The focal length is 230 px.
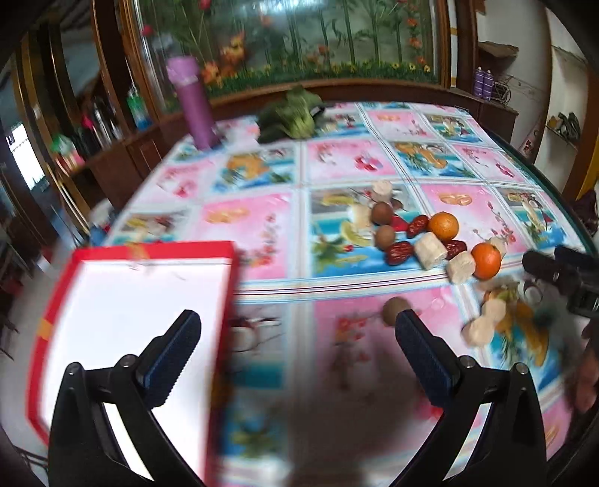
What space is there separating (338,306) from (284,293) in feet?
0.15

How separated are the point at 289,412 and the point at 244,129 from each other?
527 millimetres

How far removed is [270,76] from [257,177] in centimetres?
106.4

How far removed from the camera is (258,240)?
8.94 inches

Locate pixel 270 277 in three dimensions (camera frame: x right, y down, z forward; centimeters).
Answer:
(-2.2, 2.6, 19.5)

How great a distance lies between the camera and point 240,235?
235 millimetres

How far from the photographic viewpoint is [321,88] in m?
0.97

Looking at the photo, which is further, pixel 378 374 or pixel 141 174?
pixel 141 174

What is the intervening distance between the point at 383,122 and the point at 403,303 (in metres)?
0.41

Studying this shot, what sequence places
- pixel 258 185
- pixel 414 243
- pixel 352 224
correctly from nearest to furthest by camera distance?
pixel 414 243
pixel 352 224
pixel 258 185

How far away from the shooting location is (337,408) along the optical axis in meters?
0.12

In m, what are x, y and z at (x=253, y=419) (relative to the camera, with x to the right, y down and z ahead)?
(-0.028, 0.113, 0.118)

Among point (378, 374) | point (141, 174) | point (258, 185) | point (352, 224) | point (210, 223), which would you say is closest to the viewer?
point (378, 374)

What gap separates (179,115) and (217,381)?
4.428 ft

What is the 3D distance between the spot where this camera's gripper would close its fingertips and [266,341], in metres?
0.05

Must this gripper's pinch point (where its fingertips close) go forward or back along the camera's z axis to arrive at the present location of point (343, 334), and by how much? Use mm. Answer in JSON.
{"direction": "forward", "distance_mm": 23}

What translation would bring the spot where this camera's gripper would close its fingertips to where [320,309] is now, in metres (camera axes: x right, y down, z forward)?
(0.018, 0.013, 0.039)

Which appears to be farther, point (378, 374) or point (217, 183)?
point (217, 183)

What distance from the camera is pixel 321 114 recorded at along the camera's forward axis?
37.8cm

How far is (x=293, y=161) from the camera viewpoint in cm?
32.8

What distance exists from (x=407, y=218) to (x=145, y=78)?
1458 mm

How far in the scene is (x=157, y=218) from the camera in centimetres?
28.4

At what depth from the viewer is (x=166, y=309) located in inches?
6.94

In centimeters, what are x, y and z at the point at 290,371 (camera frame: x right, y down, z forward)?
(-0.4, 8.4, 14.0)

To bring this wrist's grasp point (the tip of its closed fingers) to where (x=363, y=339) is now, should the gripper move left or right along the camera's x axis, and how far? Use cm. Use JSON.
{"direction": "right", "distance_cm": 4.7}

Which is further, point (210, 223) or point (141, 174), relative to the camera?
point (141, 174)

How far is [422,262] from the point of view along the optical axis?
173mm
